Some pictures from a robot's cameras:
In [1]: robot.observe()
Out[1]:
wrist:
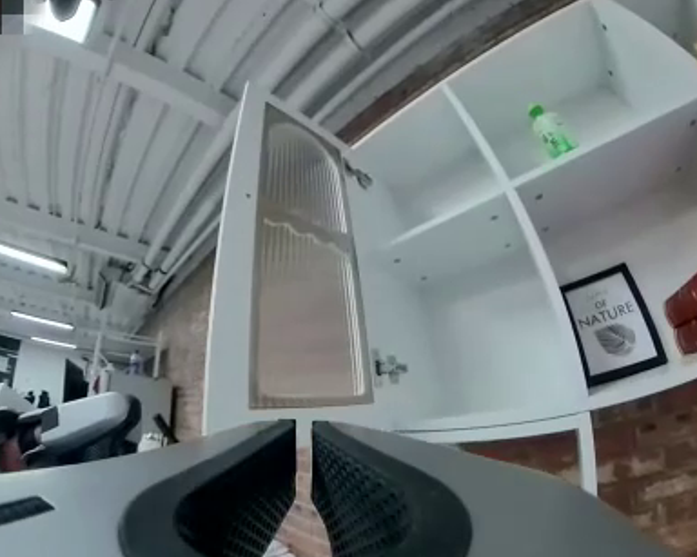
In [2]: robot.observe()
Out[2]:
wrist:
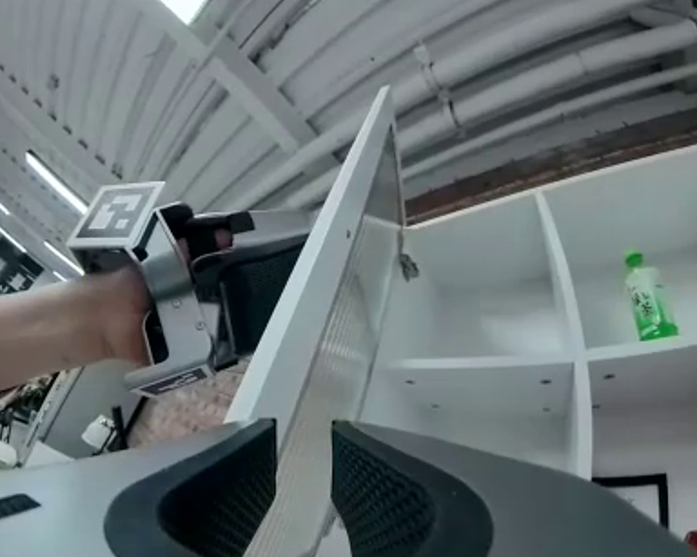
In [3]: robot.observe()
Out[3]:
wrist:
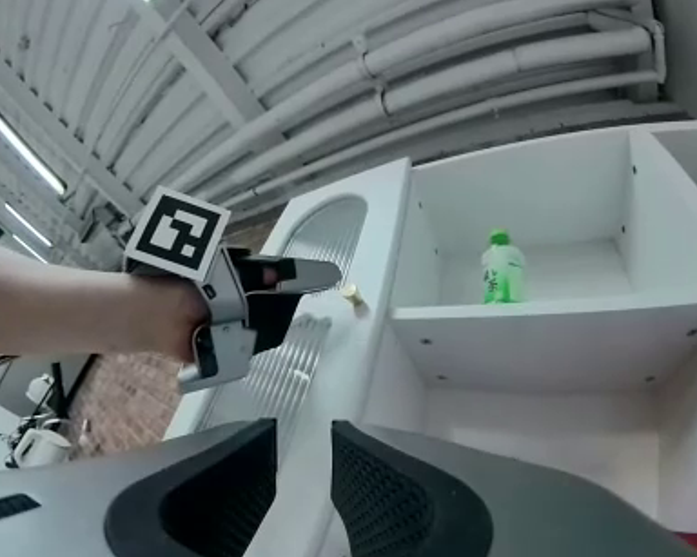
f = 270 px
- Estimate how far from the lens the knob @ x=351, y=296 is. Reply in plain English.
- Somewhere near 316 mm.
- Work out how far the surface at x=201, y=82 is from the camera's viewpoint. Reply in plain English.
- Looks like 1144 mm.
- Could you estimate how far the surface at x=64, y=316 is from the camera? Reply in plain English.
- Somewhere near 129 mm.
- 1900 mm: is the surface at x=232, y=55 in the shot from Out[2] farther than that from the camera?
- No
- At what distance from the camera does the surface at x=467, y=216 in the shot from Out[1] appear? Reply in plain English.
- About 453 mm from the camera.
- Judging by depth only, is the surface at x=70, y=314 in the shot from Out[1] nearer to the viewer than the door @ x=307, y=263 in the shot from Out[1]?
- No
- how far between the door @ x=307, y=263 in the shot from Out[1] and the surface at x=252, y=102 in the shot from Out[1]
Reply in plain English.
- The distance is about 349 mm.
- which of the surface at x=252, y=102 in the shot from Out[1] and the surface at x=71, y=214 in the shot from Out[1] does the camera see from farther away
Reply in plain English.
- The surface at x=71, y=214 in the shot from Out[1] is further.
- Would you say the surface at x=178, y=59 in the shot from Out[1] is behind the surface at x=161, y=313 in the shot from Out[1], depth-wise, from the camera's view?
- No
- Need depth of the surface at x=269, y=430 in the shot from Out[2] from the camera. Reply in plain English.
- It's 94 mm away.
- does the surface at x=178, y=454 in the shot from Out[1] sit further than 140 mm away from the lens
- No
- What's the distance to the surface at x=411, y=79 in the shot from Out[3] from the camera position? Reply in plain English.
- Maybe 991 mm.
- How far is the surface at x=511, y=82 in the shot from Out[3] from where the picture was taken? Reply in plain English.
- Roughly 814 mm from the viewpoint.
